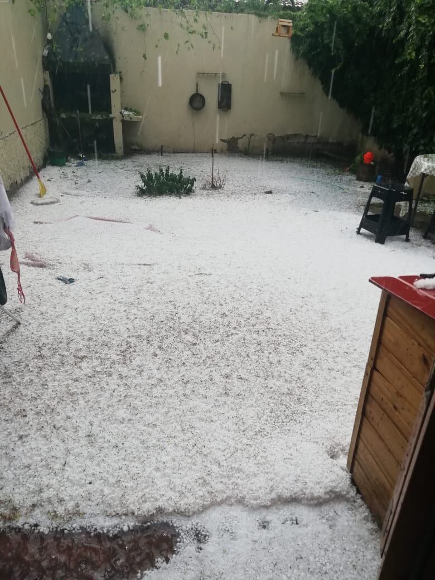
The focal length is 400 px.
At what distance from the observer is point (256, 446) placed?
1915mm

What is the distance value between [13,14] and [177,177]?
340 centimetres

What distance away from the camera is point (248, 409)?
2.16 m

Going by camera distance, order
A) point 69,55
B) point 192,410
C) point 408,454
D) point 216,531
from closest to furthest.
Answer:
point 408,454
point 216,531
point 192,410
point 69,55

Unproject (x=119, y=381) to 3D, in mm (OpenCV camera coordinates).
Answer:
(-566, 531, 2324)

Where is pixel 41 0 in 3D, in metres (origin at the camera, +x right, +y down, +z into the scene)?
(-3.08, -5.07, 7.03)

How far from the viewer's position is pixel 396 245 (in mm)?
4637

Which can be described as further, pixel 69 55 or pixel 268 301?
pixel 69 55

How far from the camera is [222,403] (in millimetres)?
2191

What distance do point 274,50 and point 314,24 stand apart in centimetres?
104

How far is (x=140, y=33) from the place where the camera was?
8516mm

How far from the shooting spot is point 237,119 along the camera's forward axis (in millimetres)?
9562

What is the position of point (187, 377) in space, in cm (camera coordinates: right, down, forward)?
(-18, 52, 239)

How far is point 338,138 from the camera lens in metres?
10.1

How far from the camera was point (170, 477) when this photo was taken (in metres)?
1.74

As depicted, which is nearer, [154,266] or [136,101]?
[154,266]

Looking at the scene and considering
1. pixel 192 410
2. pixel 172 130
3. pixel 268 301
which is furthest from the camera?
pixel 172 130

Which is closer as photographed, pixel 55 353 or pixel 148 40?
pixel 55 353

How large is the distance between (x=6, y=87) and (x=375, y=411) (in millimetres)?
6264

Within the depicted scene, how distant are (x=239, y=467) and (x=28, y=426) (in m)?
1.05

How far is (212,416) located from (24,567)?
0.99 meters

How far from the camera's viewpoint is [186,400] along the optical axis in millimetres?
2201

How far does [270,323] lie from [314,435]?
1.10 m
